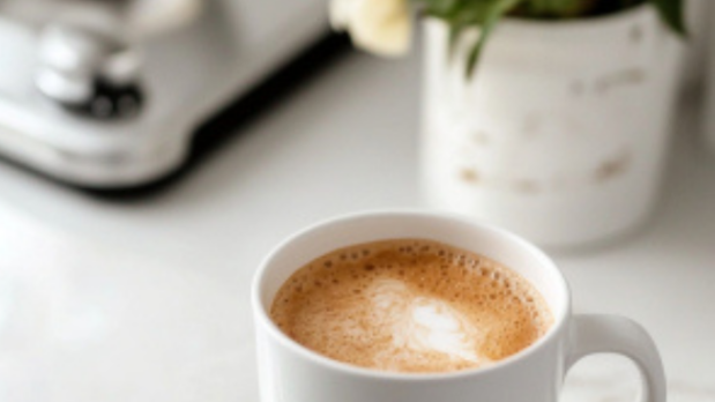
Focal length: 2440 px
Distance of the white flower vase @ 551,125 from the lens? (in centimeters) Answer: 86.7cm
Is the spot at 290,24 nearer than 50cm to the camera or not? Answer: no
How far apart, point to point, are the white flower vase @ 551,125 and the spot at 155,23? (in centimeters) Answer: 20.5cm
Depth estimate for the spot at 80,133, please. (in centimeters) Answer: 92.1cm
Q: distance between the spot at 290,24 and the spot at 80,133? (in centimeters) Answer: 12.1cm
What's the camera depth reading for the spot at 42,83? (in centimeters) Answer: 94.7cm
Distance of the spot at 155,23 from the lens? (in centimeters) Answer: 99.7cm
